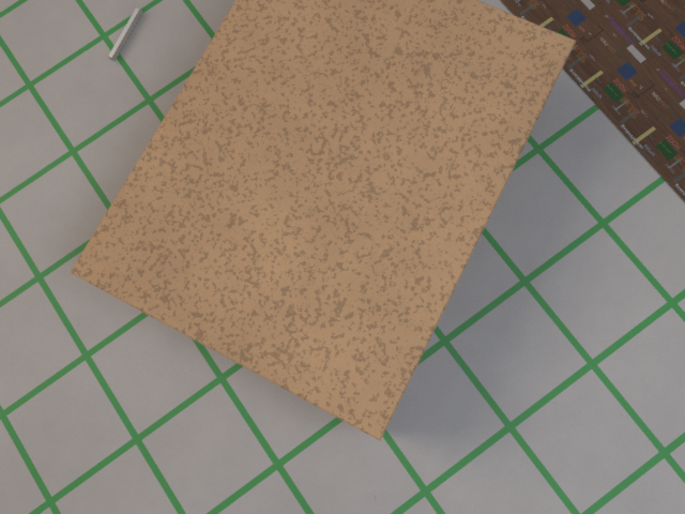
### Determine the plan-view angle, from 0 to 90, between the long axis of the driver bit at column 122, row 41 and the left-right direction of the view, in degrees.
65

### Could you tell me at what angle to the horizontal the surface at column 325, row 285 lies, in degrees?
0

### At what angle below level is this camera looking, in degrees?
77

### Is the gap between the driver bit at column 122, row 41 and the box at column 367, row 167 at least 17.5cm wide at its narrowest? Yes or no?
no

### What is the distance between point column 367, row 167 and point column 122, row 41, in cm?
20.6

